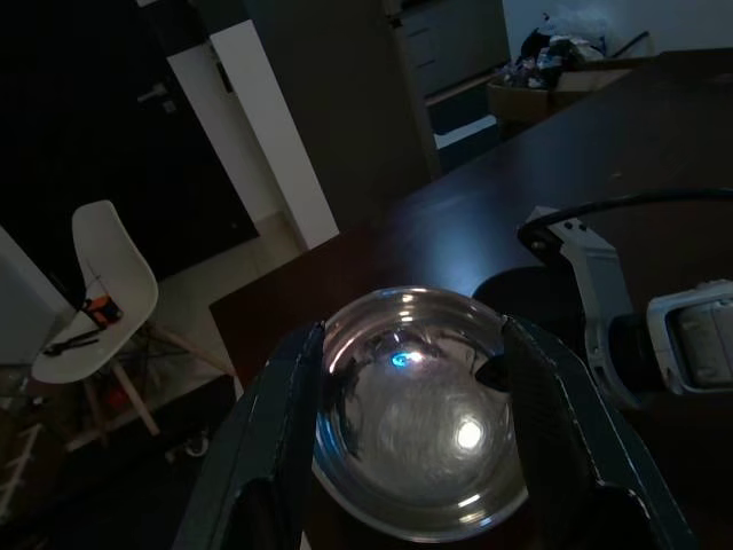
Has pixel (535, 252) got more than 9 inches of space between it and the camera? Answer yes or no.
Yes

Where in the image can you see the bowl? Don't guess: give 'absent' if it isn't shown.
(419, 413)

